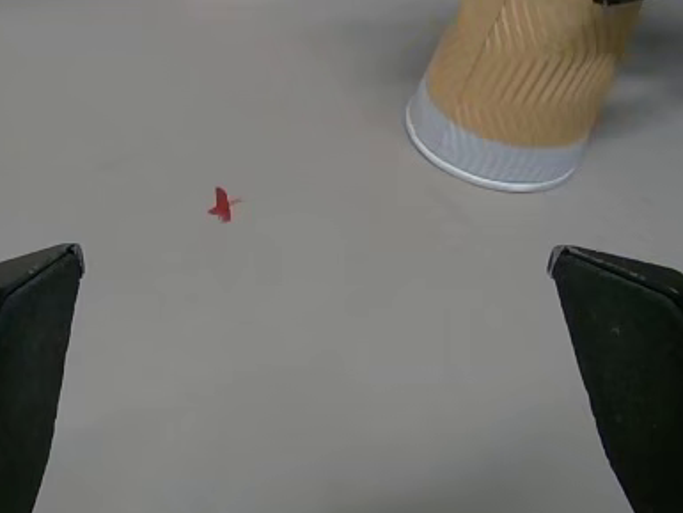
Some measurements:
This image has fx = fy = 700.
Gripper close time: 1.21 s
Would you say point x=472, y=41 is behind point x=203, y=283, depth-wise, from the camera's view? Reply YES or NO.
YES

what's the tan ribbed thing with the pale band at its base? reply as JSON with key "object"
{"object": "cup"}

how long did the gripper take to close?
The gripper took 1.21 s to close.

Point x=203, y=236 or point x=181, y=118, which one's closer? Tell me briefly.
Point x=203, y=236 is in front.

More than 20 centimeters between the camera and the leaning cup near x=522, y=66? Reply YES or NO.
YES

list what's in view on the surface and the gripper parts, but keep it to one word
Cup, mark, fingers

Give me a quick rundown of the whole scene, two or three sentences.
A tan ribbed cup with a pale band sits on a plain grey surface toward the upper right. A small red mark or scrap is on the surface left of centre. Two dark gripper fingers reach in from the left and right edges.

